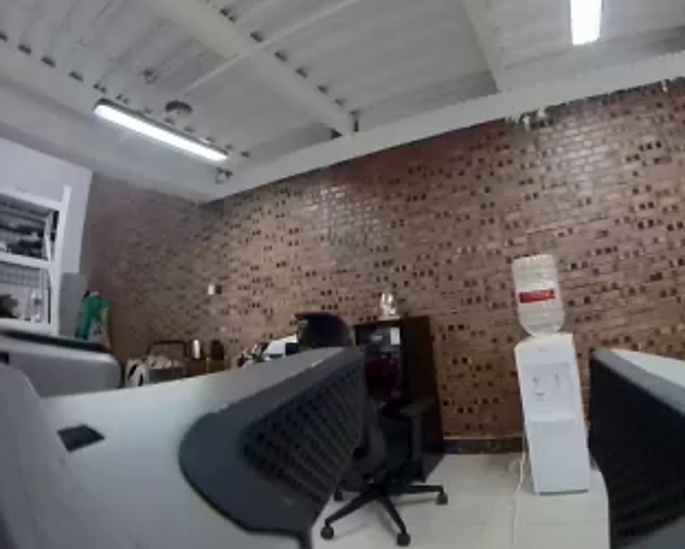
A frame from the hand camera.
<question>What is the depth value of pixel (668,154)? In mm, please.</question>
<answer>1376 mm</answer>
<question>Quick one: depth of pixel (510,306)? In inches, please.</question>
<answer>82.8 in</answer>
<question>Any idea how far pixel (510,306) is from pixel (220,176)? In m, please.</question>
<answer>3.509 m</answer>
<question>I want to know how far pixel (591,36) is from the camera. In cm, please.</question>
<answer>115.9 cm</answer>
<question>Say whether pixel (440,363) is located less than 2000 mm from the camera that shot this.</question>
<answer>No</answer>
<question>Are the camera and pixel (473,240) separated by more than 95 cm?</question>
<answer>Yes</answer>
